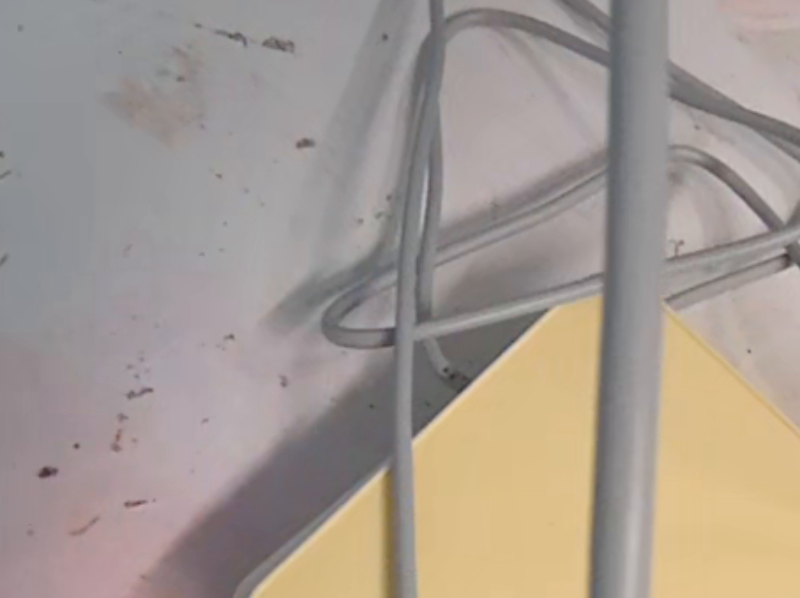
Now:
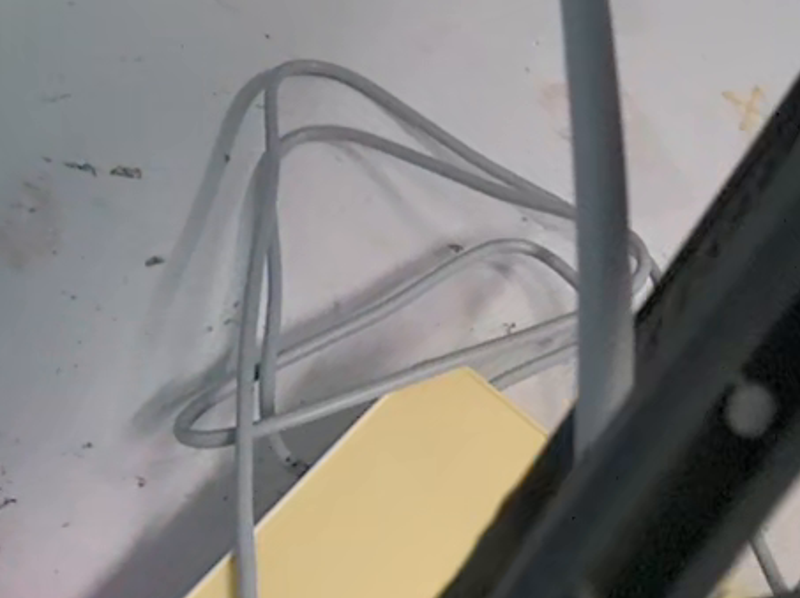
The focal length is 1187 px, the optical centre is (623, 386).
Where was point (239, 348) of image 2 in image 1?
[395, 243]
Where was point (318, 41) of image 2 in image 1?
out of view
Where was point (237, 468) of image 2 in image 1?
[394, 373]
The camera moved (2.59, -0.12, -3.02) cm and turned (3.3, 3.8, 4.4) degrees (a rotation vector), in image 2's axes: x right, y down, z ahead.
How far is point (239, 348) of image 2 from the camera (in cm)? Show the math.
In image 1: (395, 243)
Lens distortion: small, but non-square pixels can throw off triangulation
Depth by eye ≈ 33.6 cm
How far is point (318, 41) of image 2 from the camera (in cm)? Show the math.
In image 1: out of view, so can't triangulate
Depth by eye ≈ 40.1 cm
